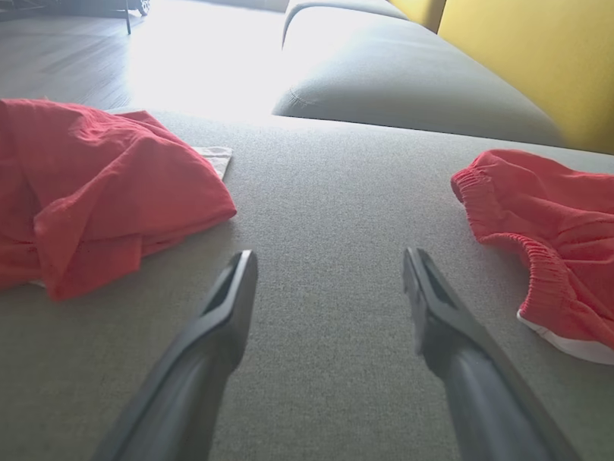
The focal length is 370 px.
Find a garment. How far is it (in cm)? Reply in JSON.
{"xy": [89, 191], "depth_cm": 19.8}
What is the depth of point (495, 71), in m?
0.995
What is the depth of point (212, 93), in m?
1.472
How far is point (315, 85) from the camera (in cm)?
67.0
